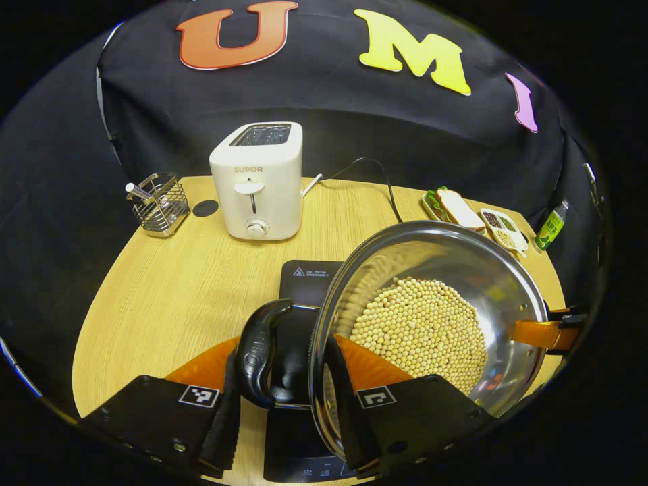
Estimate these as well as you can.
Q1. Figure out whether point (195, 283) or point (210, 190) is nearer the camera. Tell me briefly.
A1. Going with point (195, 283).

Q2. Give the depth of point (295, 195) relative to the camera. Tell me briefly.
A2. Depth: 27.9 cm.

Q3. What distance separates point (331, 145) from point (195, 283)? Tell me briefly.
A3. Roughly 46.4 cm in a straight line.

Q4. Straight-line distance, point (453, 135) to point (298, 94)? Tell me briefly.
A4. Straight line: 43.8 cm.

